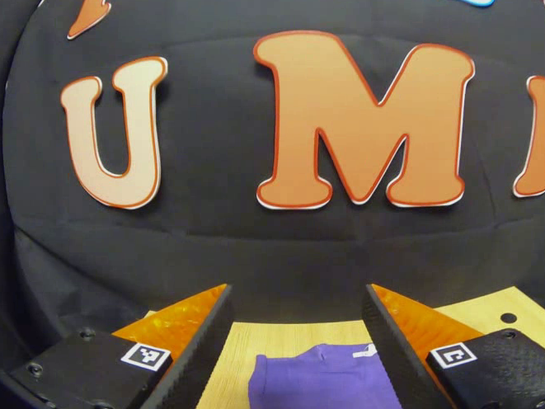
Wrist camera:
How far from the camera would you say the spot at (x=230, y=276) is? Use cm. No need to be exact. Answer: 55
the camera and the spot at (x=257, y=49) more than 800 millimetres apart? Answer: No
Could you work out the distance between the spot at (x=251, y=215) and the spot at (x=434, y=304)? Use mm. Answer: 564
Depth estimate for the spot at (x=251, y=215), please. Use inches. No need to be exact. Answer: 19
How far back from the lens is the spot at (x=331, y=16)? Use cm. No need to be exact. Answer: 32
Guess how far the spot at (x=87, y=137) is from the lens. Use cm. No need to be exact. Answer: 45
